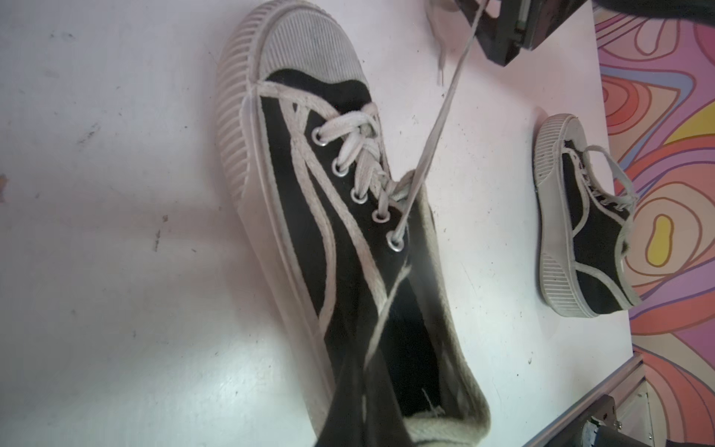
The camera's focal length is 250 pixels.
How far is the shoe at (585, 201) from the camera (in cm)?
30.1
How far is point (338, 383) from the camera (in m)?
0.075
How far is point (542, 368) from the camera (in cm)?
30.6
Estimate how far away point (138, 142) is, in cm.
12.6
